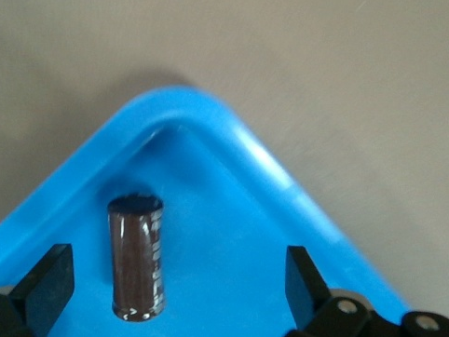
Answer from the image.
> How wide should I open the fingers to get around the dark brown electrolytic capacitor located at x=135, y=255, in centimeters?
Roughly 2.6 centimeters.
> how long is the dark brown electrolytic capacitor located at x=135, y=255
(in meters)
I'd guess 0.068 meters.
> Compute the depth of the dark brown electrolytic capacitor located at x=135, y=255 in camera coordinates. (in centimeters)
It's roughly 18.8 centimeters from the lens.
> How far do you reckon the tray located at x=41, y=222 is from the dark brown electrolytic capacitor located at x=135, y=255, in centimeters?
I'd say 5.0 centimeters.
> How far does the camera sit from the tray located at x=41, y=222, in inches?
Roughly 6.6 inches from the viewpoint.
